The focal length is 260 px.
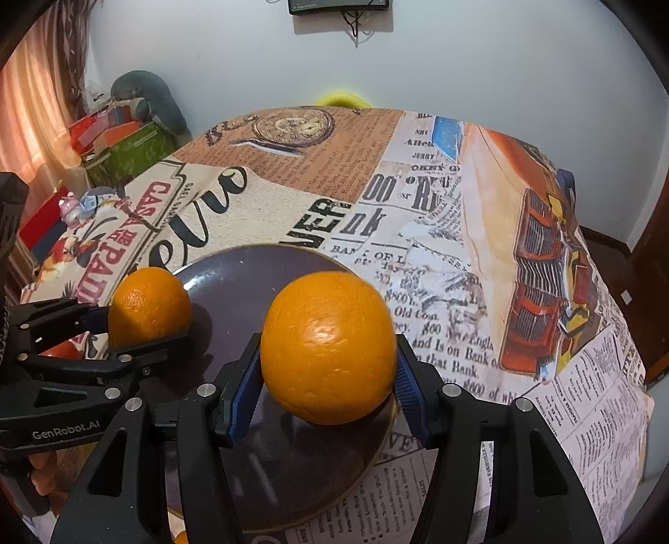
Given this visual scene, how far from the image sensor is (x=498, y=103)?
0.74 meters

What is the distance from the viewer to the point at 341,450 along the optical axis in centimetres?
10.4

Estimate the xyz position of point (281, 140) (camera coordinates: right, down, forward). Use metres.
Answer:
(-0.066, -0.202, 0.340)

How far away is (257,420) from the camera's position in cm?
12.5

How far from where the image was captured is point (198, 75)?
2.948 feet

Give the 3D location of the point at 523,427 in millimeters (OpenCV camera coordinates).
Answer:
(58, 44, 49)

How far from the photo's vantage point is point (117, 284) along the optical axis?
21.0 cm

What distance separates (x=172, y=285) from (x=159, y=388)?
7.2cm

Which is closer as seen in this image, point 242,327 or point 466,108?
point 242,327

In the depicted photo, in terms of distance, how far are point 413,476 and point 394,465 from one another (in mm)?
13

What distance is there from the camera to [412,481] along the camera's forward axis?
0.324 feet

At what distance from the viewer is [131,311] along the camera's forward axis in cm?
11.5

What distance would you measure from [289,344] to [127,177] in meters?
1.43

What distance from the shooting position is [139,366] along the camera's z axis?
0.09 m

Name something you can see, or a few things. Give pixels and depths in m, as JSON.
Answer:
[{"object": "dark plate", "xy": [251, 272], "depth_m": 0.188}, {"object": "green box", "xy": [130, 155], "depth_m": 0.929}]

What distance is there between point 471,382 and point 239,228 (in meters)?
0.24

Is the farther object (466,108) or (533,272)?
(466,108)

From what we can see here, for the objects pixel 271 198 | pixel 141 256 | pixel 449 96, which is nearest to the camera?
pixel 141 256
